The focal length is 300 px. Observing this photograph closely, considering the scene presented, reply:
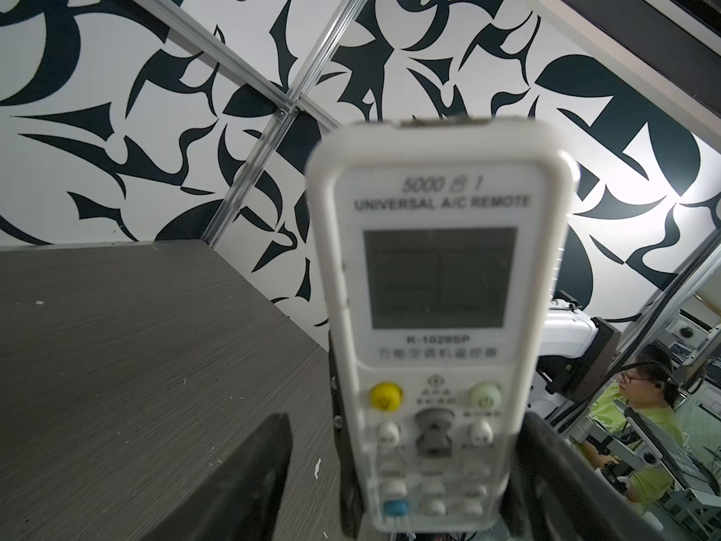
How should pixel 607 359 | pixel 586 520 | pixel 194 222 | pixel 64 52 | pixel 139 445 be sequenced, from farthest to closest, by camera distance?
1. pixel 194 222
2. pixel 64 52
3. pixel 139 445
4. pixel 607 359
5. pixel 586 520

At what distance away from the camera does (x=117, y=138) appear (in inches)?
22.71

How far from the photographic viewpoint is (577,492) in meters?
0.060

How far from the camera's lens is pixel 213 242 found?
0.911m

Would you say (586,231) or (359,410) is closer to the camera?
(359,410)

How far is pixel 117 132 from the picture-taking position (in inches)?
22.43

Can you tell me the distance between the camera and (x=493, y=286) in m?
0.059

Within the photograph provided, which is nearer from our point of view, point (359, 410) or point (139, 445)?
point (359, 410)

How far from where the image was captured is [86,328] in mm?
495

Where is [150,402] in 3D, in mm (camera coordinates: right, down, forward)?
(-280, 167, 462)

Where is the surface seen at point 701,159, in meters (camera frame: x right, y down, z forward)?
(0.771, -0.234, 0.575)

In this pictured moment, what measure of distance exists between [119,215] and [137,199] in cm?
4.4

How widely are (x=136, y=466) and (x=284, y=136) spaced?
71.5cm

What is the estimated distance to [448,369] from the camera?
68mm

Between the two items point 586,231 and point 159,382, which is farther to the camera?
point 586,231

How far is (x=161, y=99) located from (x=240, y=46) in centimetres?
17.9

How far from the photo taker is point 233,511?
2.76 inches

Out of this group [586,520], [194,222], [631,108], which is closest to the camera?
[586,520]

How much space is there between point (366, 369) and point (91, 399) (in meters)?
0.499

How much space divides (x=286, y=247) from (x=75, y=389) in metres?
0.515

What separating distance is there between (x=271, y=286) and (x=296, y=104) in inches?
18.35

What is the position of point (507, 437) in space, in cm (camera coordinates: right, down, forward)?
(3.9, 4.1, 7.7)

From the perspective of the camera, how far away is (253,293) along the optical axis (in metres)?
0.818
